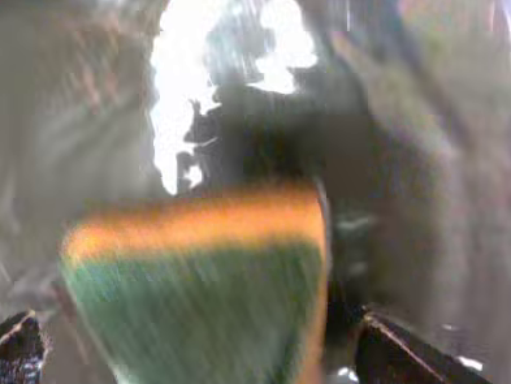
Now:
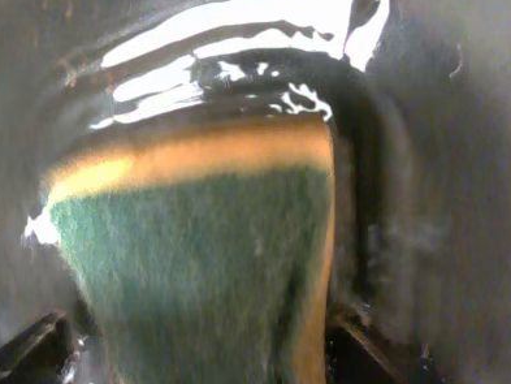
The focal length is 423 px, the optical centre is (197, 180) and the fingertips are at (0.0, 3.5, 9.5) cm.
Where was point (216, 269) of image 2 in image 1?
[219, 336]
